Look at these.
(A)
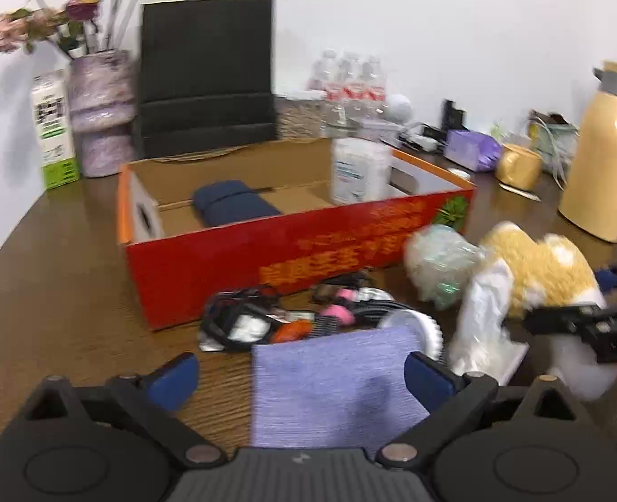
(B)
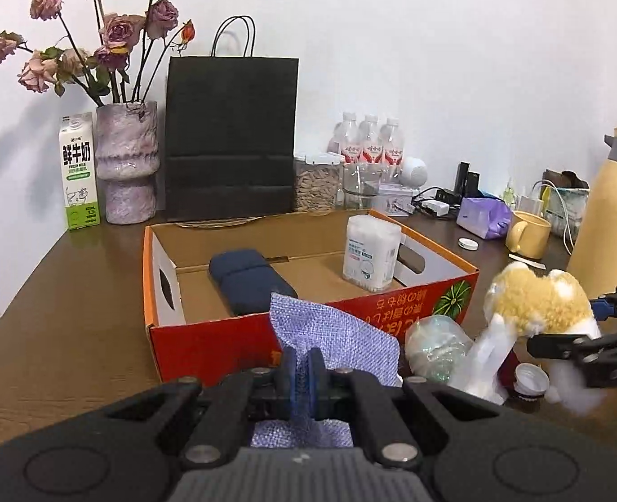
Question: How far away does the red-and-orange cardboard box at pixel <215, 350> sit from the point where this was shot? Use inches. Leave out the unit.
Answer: 9.1

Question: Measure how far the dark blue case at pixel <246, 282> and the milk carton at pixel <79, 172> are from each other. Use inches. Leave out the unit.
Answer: 18.7

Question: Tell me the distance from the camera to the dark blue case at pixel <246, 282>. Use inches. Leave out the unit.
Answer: 14.4

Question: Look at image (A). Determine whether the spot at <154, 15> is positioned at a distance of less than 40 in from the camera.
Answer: yes

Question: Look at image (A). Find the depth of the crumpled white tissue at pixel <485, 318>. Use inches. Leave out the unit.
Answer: 6.6

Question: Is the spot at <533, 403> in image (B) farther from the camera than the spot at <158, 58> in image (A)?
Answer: no

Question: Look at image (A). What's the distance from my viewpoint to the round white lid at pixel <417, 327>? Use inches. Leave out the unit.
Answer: 7.1

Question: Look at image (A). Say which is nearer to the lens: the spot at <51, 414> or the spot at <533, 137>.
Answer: spot at <51, 414>

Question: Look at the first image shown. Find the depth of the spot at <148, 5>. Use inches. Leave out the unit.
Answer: 17.5

